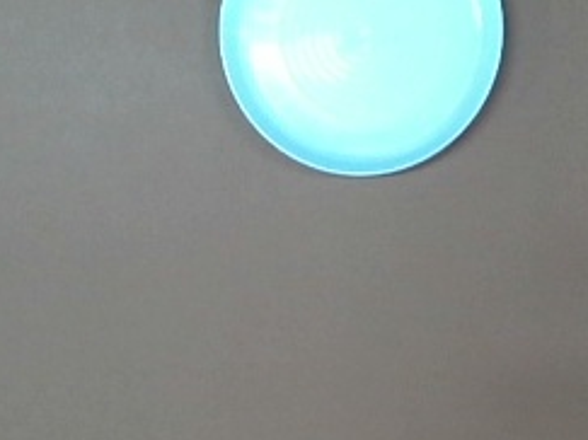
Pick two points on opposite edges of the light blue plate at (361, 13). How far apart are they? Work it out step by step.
Physical span ≈ 18.4 cm
Opposite edges: (221, 30), (502, 30)
Span in pixels = 502 - 221 = 281 px
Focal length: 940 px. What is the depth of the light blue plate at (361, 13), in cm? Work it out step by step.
Depth = focal length * physical span / span in pixels = 940 * 18.4 / 281 = 61.6 cm
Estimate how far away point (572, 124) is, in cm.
62.9
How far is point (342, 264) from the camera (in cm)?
65.2
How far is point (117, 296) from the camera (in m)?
0.66
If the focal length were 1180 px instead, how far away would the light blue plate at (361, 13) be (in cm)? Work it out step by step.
Depth = focal length * physical span / span in pixels = 1180 * 18.4 / 281 = 77.3 cm
